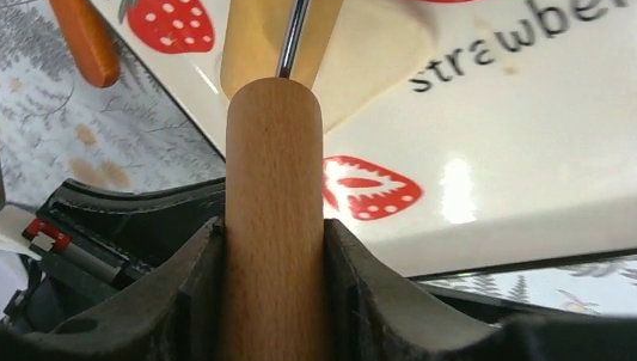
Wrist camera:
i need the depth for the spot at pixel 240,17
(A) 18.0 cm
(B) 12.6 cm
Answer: A
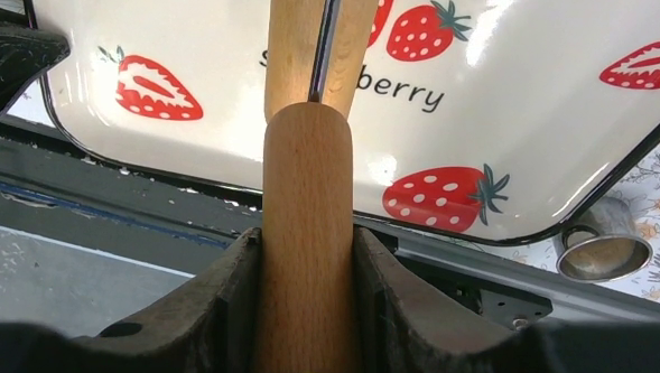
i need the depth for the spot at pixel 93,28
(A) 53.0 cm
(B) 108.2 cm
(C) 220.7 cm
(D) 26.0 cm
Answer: D
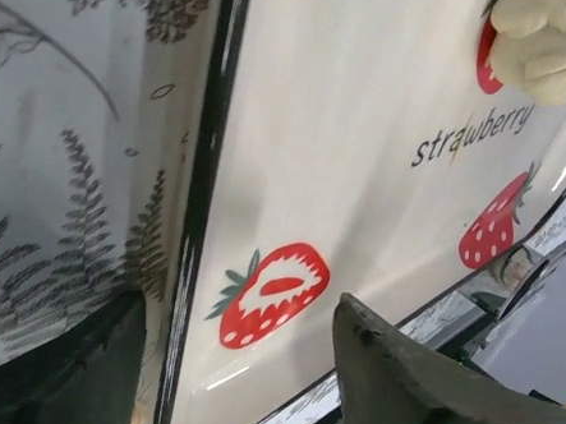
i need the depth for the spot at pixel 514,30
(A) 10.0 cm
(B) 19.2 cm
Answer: B
